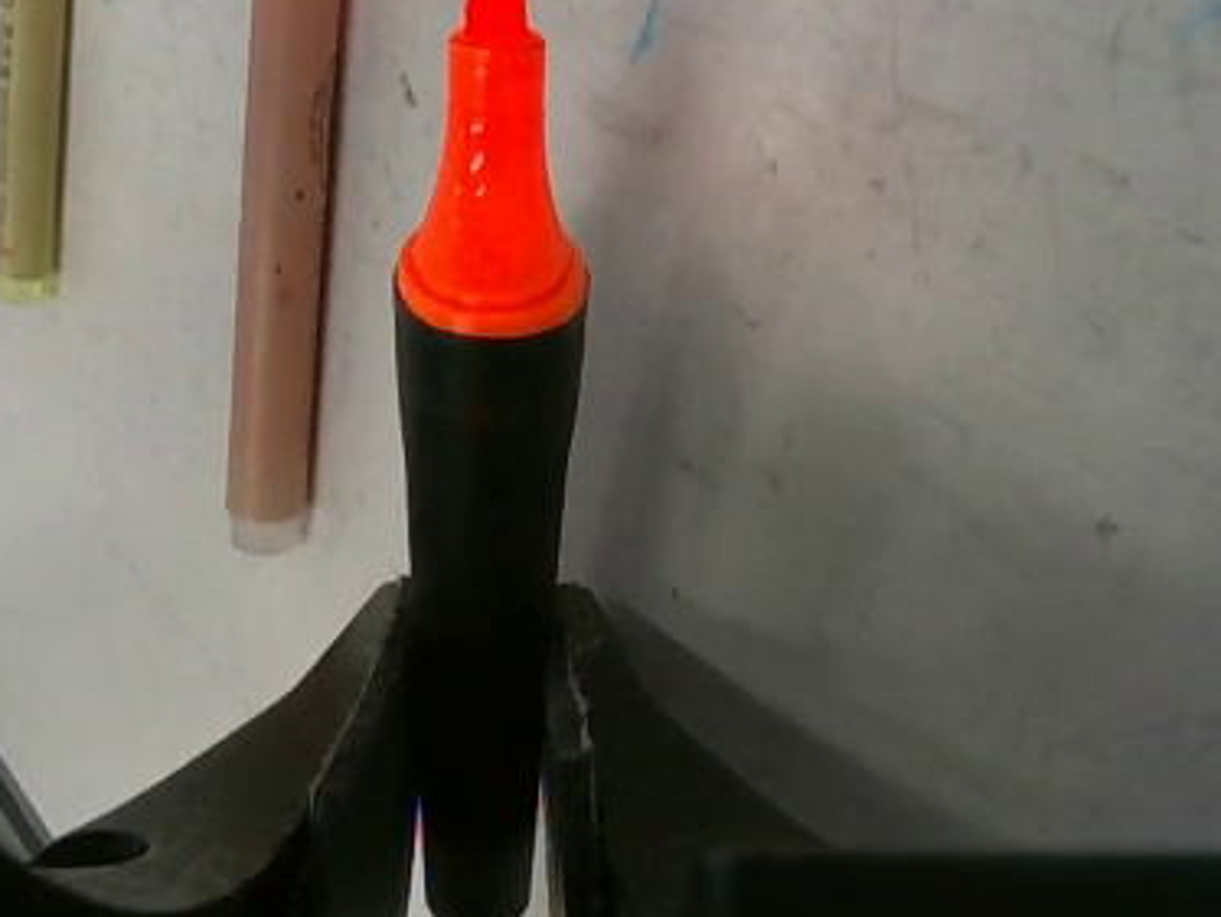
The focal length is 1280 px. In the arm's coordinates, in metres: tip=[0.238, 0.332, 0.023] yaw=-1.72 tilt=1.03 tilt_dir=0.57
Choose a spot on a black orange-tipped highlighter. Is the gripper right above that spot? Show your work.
Black orange-tipped highlighter: at (494, 269)
Going straight down, the gripper lands at: (543, 604)
Error right in the image: about 0.030 m (measured parallel to the ground, though from here the point appears left of the landing spot)
Error up in the image: about 0.042 m
Image right, in the arm's axes = (cos(yaw), sin(yaw)) = (cos(-1.72), sin(-1.72)) = (-0.149, -0.989)
Image up, in the arm's axes = (-sin(yaw), cos(yaw)) = (0.989, -0.149)
Move = error right * image right + error up * image up = 0.030 * (-0.149, -0.989) + 0.042 * (0.989, -0.149) = (0.037, -0.036) m
New position = tip + move = (0.238, 0.332) + (0.037, -0.036) = (0.275, 0.296) m
Length of the move = sqrt(0.037^2 + (-0.036)^2) = 0.052 m
Lined up (within 0.02 m)? 0.052 >= 0.02, so no
